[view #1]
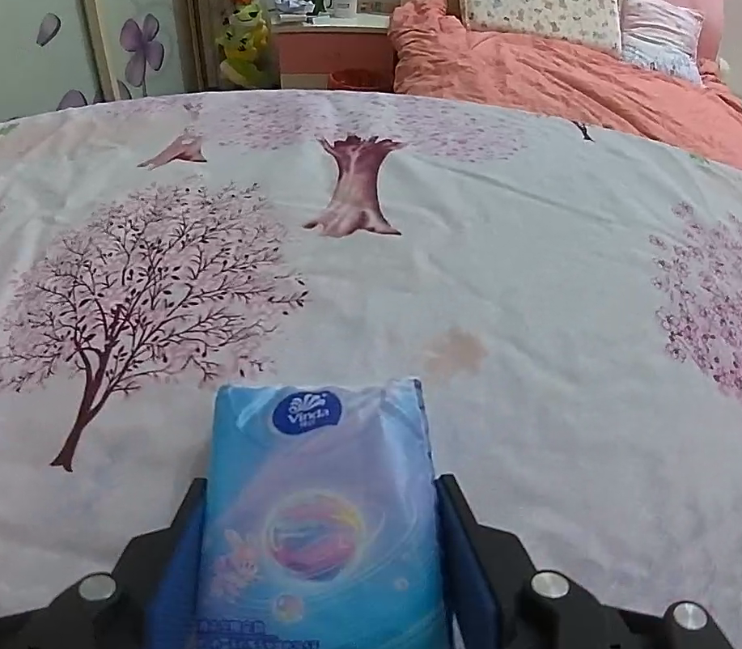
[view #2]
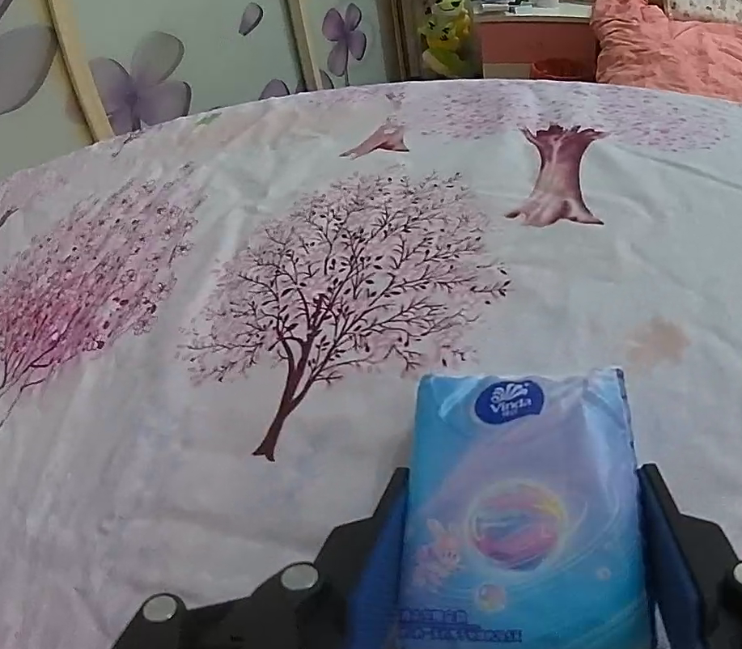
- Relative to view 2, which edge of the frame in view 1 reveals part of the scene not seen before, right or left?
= right
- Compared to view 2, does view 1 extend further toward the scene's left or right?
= right
